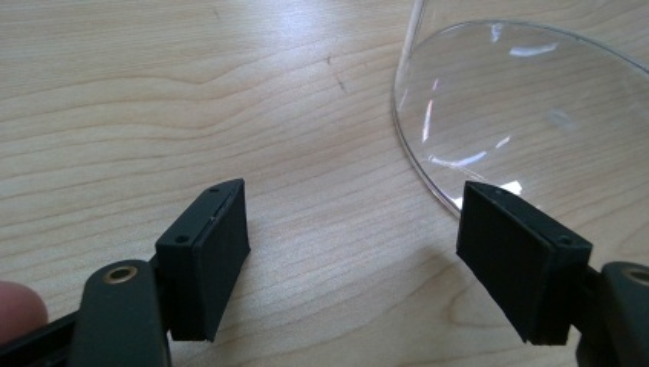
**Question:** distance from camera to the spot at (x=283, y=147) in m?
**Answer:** 0.128 metres.

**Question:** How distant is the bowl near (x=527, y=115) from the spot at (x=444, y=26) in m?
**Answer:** 0.066 metres.

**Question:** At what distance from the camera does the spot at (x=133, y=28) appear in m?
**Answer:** 0.157 metres.

